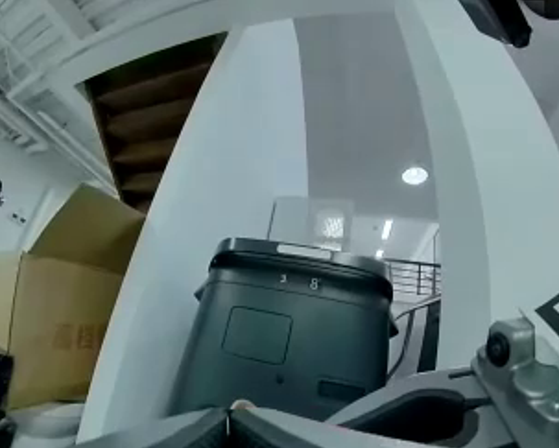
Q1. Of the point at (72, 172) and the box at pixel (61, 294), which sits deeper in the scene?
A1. point at (72, 172)

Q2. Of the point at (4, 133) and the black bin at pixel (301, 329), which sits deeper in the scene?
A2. point at (4, 133)

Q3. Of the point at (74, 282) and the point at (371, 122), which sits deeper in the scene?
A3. point at (371, 122)

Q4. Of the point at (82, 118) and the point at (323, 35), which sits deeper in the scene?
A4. point at (323, 35)

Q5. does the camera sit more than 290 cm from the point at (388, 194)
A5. yes

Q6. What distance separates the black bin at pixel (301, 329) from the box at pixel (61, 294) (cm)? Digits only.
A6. 71

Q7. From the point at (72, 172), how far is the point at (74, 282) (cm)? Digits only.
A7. 338

